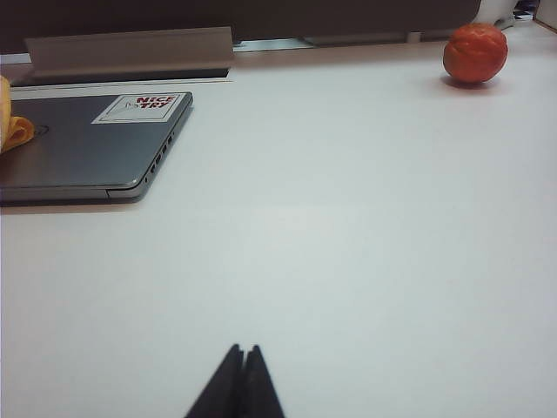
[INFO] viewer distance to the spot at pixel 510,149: 16 in
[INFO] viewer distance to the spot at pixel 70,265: 12 in
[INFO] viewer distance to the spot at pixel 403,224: 12 in
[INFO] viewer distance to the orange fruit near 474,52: 19 in
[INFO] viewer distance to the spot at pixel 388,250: 12 in
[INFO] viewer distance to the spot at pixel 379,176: 15 in
